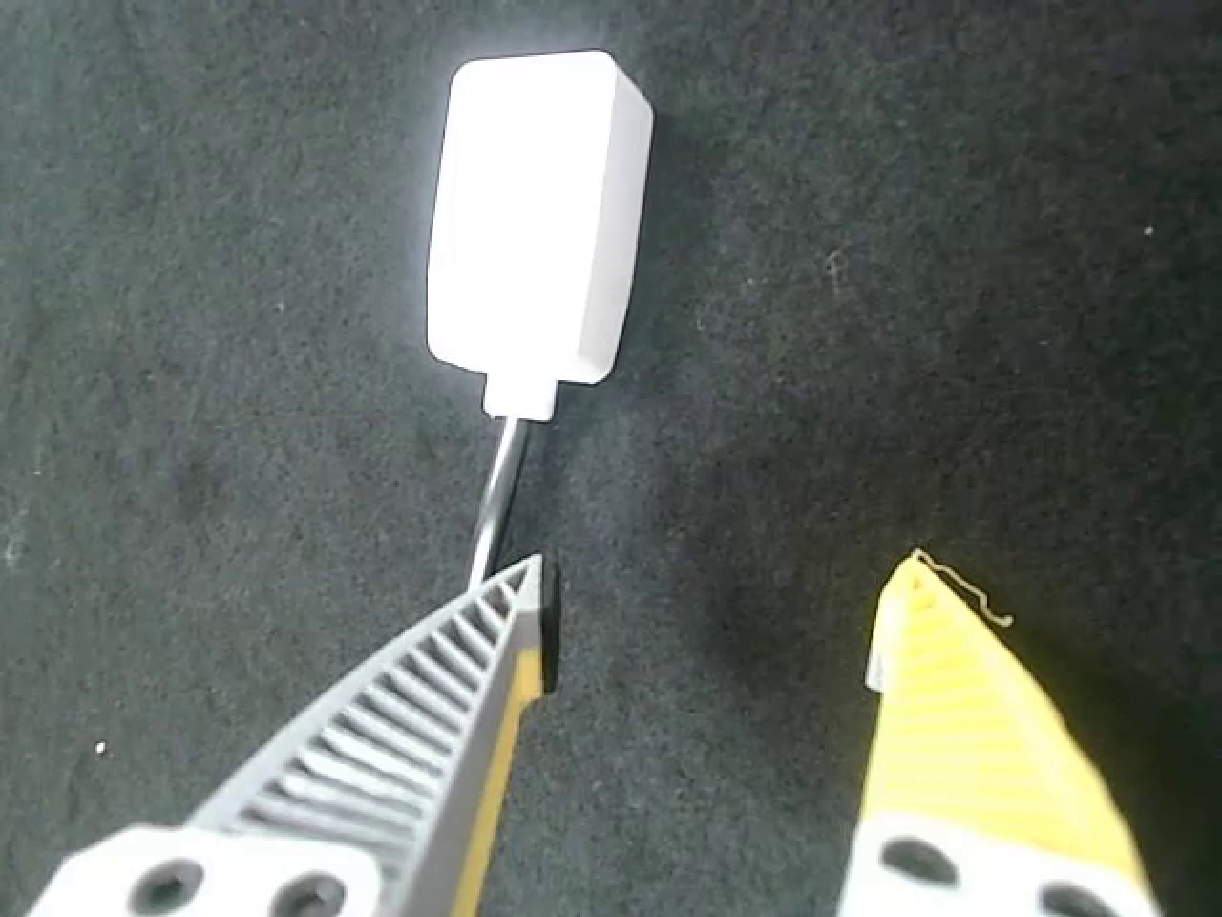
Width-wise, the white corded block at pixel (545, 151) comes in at 3.4 cm.
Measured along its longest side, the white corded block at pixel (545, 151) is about 5.8 cm.
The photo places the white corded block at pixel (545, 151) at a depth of 13.6 cm.
